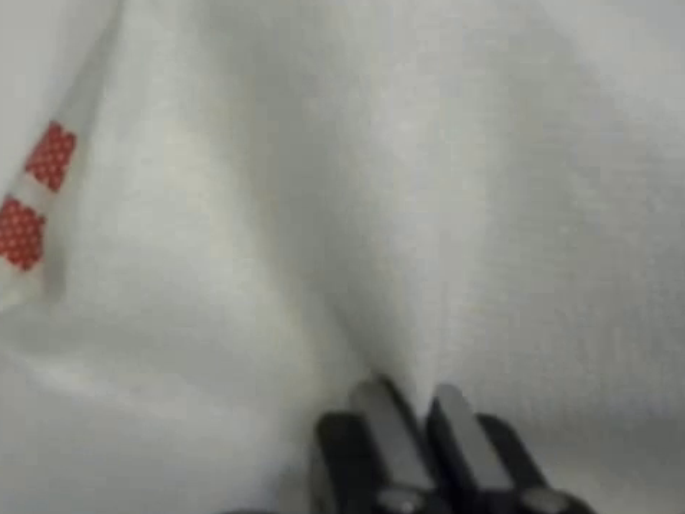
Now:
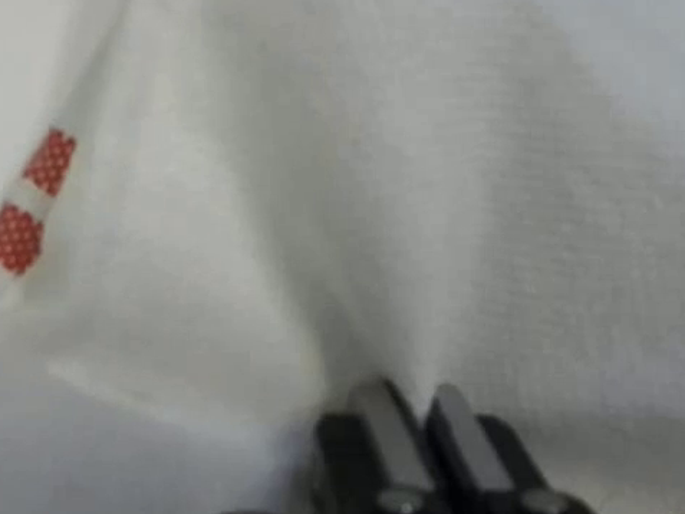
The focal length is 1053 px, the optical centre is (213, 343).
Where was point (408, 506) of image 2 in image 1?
on the gripper
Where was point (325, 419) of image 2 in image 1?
moved
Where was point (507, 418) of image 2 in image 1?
moved
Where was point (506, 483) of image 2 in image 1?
on the gripper
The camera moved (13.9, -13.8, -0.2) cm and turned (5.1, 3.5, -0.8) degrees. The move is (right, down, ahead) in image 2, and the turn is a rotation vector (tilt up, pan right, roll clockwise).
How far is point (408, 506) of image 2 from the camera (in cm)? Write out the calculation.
Match in image 1: it moves with the camera, so can't triangulate
Estimated depth ≈ 12.8 cm
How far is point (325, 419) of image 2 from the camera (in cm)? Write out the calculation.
Match in image 1: it moved, so can't triangulate
Estimated depth ≈ 16.1 cm
